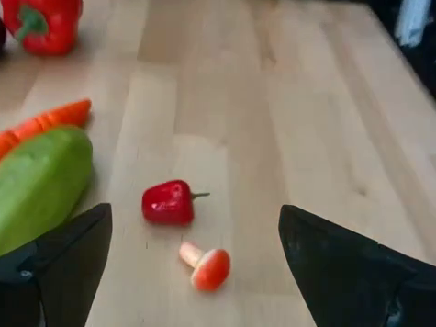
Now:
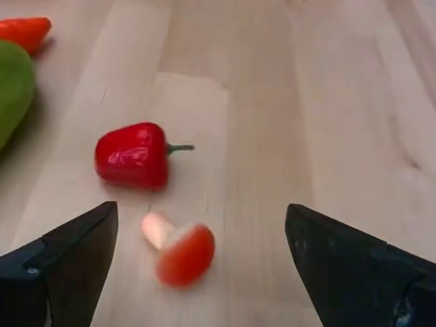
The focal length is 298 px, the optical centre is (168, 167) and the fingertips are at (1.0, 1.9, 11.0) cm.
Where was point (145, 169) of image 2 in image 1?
[179, 213]
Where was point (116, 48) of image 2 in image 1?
[140, 117]
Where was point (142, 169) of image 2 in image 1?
[178, 213]
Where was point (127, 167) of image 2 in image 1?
[167, 212]
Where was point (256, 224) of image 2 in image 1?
[256, 244]
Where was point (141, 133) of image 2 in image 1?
[174, 188]
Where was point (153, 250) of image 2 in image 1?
[189, 268]
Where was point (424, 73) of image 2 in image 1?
[368, 121]
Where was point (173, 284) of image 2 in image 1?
[204, 291]
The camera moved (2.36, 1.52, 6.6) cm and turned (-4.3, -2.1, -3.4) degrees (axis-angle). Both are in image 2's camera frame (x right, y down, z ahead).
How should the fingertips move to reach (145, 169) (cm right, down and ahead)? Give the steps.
Same point in image 1: (179, 213)
Lens distortion: small
Without the rotation = (179, 213) rotated by (4.3, 2.1, 3.4) degrees = (188, 191)
Shift in x = 188 - 145 = 43 px
Pixels from centre = 188 - 168 = 20 px
Depth = (focal length · move right - pixels from centre · move ahead) / shift = (298 · 2.36 - 20 · 6.6) / 43 = (703.28 - 132) / 43 = 571.28 / 43 = 13.3 cm
Right of the camera = (x - centre x) · depth / focal length = (145 - 168) · 13.3 / 298 = -1.0 cm
Down from the camera = (y - centre y) · depth / focal length = (169 - 167) · 13.3 / 298 = 0.1 cm
Offset = (right, down, depth) - fingertips = (-1.0, 0.1, 13.3) - (1.0, 1.9, 11.0) = (-2.0, -1.8, 2.3) cm
Is that point where the fingertips would close? no
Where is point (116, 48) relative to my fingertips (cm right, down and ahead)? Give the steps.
Same point in image 1: (140, 117)
Lens distortion: small
Without the rotation = (140, 117) rotated by (4.3, 2.1, 3.4) degrees = (154, 93)
Shift in y = 93 - 48 = 45 px
Pixels from centre = 93 - 167 = -74 px
Depth = (focal length · move down - pixels from centre · move ahead) / shift = (298 · 1.52 - (-74) · 6.6) / 45 = (452.96 - (-488.4)) / 45 = 941.36 / 45 = 20.9 cm
Right of the camera = (x - centre x) · depth / focal length = (116 - 168) · 20.9 / 298 = -3.6 cm
Down from the camera = (y - centre y) · depth / focal length = (48 - 167) · 20.9 / 298 = -8.3 cm
Offset = (right, down, depth) - fingertips = (-3.6, -8.3, 20.9) - (1.0, 1.9, 11.0) = (-4.6, -10.2, 9.9) cm
Is that point where the fingertips would close? no
